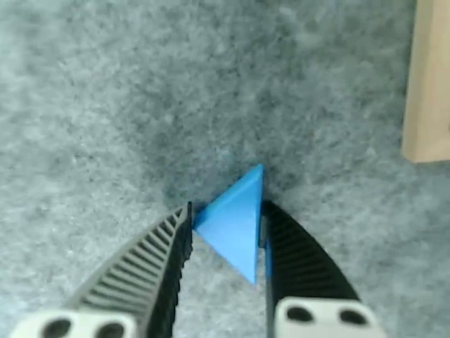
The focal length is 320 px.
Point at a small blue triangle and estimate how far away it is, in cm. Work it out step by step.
Location: (227, 223)
Opposite edges: (196, 219), (259, 224)
Size in the image = sqrt((259 - 196)^2 + (224 - 219)^2) = 63 px
Real size ≈ 2.3 cm
Depth = focal length * real size / size in the image = 320 * 2.3 / 63 = 11.7 cm
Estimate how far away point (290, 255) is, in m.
0.096
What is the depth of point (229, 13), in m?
0.090
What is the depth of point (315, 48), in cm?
9.4
